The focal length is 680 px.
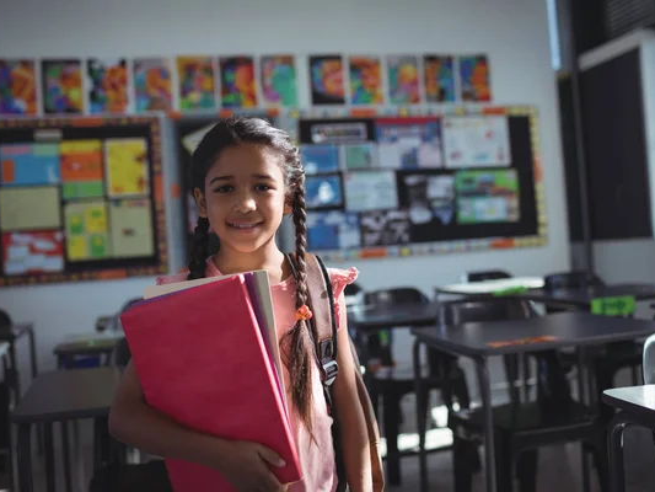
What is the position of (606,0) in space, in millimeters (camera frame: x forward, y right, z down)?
(5667, 2314, -2035)

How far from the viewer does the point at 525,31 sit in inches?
228

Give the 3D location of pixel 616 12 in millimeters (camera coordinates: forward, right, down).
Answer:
(5546, 2344, -1891)

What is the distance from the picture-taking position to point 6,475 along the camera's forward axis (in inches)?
122

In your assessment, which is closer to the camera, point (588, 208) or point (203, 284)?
point (203, 284)

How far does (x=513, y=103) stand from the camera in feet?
18.7

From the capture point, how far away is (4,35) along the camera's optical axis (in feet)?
15.9

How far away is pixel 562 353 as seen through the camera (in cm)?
348

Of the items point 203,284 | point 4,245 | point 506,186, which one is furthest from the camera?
point 506,186

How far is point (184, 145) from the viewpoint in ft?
16.6

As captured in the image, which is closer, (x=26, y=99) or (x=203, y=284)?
(x=203, y=284)

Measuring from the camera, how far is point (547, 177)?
5759 mm

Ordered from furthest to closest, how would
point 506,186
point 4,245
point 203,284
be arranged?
point 506,186 → point 4,245 → point 203,284

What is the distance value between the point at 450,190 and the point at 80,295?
9.74 ft

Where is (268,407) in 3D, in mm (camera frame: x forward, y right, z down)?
(805, -70, 193)

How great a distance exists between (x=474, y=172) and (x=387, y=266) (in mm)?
1062

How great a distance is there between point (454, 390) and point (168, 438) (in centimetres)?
225

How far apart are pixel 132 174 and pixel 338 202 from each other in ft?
5.18

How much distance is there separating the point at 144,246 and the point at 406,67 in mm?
2514

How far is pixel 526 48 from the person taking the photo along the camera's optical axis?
5.80 metres

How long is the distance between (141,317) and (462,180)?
4925mm

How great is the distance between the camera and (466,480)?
2.16 meters
